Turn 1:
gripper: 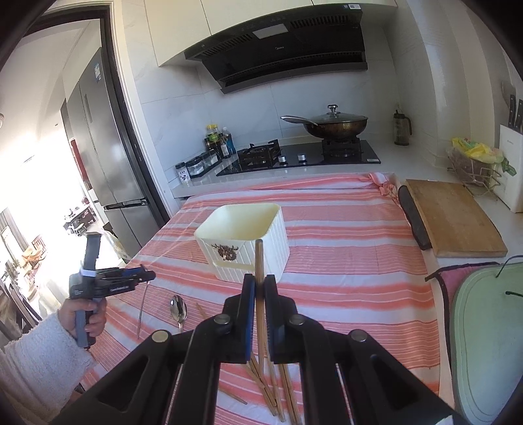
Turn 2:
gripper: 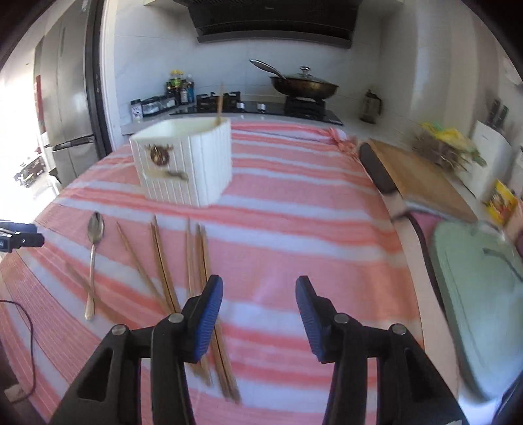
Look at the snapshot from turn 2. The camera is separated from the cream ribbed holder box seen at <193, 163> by 27 centimeters.
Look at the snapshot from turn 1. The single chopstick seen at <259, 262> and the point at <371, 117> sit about 121 centimeters from each other.
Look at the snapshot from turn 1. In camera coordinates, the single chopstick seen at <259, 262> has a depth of 13 centimeters.
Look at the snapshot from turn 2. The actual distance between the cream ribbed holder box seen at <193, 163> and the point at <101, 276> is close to 21 centimeters.
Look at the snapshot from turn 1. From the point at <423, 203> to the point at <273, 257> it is 38 centimeters.
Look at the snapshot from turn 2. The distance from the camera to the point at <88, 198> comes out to 35 centimeters.
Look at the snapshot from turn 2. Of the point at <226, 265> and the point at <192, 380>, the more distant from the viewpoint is the point at <226, 265>.
